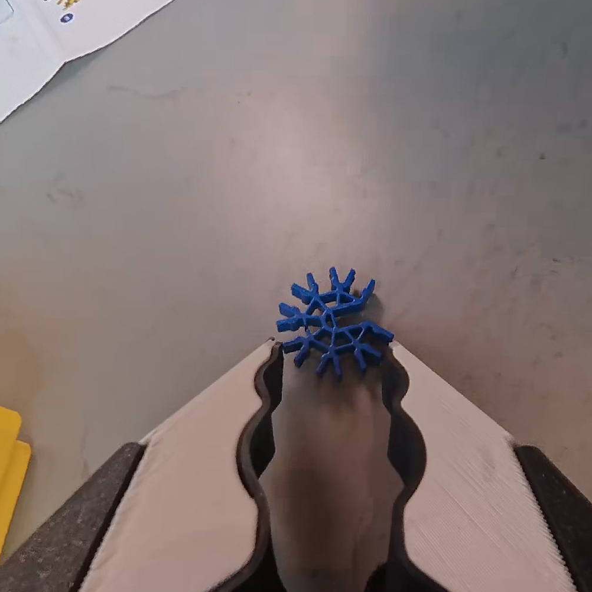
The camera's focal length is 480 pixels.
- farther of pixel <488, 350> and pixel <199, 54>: Pixel <199, 54>
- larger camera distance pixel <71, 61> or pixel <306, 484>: Pixel <71, 61>
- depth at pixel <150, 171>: 22cm
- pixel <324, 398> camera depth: 15cm
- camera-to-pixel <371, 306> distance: 16cm
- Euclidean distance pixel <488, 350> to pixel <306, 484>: 7cm
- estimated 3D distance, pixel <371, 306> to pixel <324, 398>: 4cm
